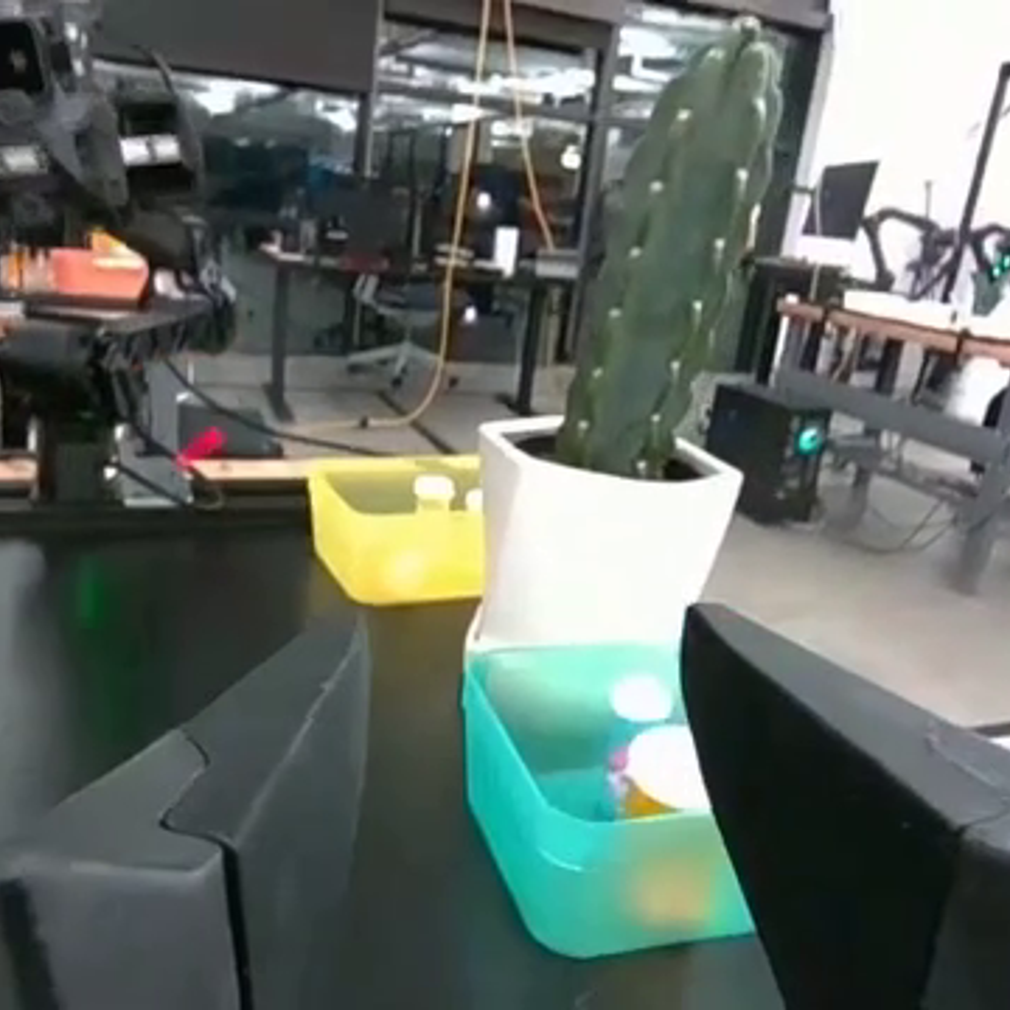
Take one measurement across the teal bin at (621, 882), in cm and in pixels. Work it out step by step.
True size ≈ 13.1 cm
Edge pixels: (551, 650), (634, 950)
Apparent size = √((634 − 551)² + (950 − 650)²) = 311 px
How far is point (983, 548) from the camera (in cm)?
292.3
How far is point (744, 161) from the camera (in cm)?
43.4
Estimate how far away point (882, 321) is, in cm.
313.4
